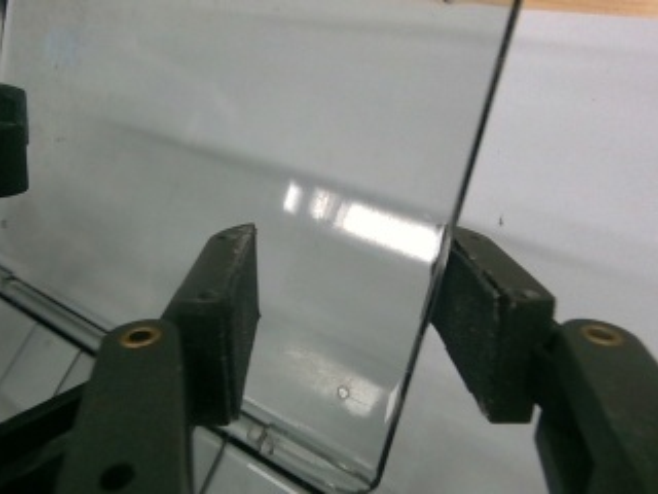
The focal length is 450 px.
Query: Checking: how far is point x=344, y=215 from my camera right now?
Result: About 0.183 meters
Query: Would you say point x=214, y=437 is behind point x=379, y=153, depth-wise, from the camera's view? Reply YES or NO.
Result: NO
Query: the depth at point x=605, y=136?
Result: About 0.167 meters
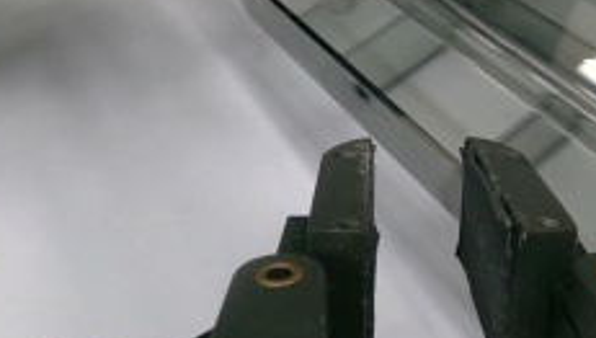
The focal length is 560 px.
Query: Checking: how far is point x=334, y=99 from my camera right now?
Result: About 0.203 meters
Query: Would you say point x=282, y=150 is behind point x=434, y=326, depth-wise, from the camera's view? Reply YES or NO.
Result: YES
Query: the depth at point x=568, y=290?
Result: About 0.067 meters
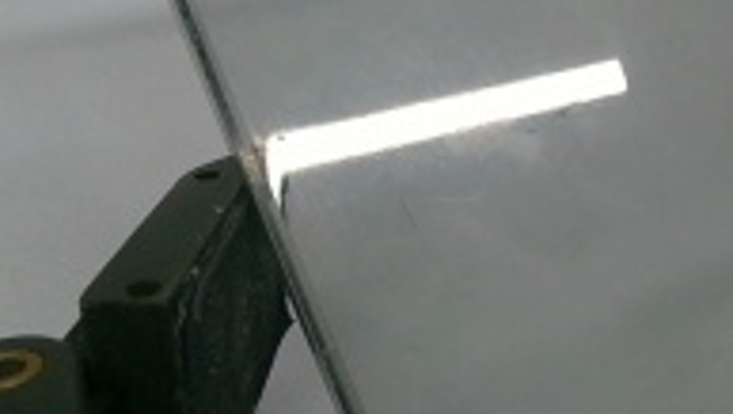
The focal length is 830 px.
Query: Checking: how far is point x=499, y=218 from my camera right now?
Result: About 0.144 meters
Query: Would you say point x=138, y=343 is behind point x=13, y=248, depth-wise, from the camera's view? Reply YES or NO.
Result: NO
Query: the depth at point x=636, y=332?
Result: About 0.140 meters
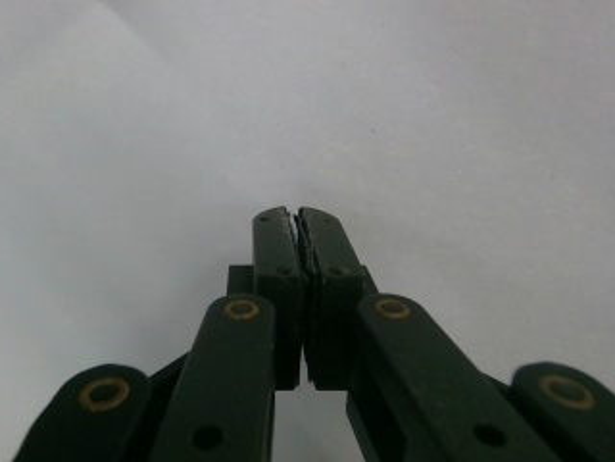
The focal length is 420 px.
Query: Checking: how far is point x=460, y=183 from my camera right now?
Result: About 0.113 meters
Query: Would you say point x=264, y=328 is behind point x=308, y=385, depth-wise, from the camera's view? Reply YES or NO.
Result: NO
Query: the depth at point x=312, y=437?
Result: About 0.112 meters
